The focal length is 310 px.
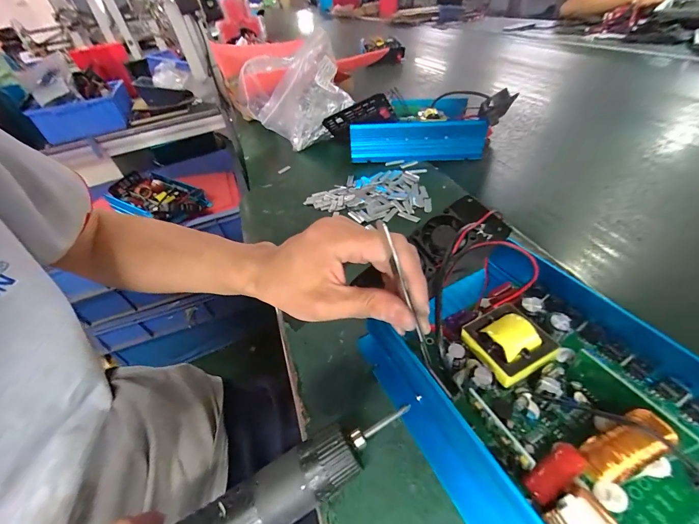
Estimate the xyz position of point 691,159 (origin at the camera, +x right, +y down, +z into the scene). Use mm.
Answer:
(731, -219, 655)

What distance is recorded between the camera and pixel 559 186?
811 millimetres

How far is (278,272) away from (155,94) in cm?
101.3

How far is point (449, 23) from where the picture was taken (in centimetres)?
133.7

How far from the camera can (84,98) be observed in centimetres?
78.3

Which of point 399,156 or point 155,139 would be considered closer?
point 399,156

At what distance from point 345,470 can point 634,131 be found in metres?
0.872

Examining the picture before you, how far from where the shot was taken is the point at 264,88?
0.615 meters

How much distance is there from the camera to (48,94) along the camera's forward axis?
763 mm

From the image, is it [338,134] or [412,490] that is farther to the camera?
[338,134]

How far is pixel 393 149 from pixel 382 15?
1.922 metres

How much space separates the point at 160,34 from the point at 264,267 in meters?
2.570

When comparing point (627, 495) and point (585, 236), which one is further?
point (585, 236)

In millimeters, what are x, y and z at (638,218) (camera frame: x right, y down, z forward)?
(723, -108, 766)

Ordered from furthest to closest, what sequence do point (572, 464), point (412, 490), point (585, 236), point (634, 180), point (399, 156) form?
point (585, 236) > point (634, 180) > point (399, 156) > point (412, 490) > point (572, 464)

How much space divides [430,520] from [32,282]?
297mm

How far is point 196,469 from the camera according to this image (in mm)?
304

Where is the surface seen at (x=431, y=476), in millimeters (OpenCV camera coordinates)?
(53, 138, 196)

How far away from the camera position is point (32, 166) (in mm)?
238

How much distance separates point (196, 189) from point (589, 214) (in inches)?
41.40

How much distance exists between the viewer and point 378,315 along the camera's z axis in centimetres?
20.1

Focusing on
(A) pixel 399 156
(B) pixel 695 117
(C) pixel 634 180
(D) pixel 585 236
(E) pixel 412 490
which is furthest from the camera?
(D) pixel 585 236

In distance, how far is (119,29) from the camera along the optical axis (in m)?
1.895
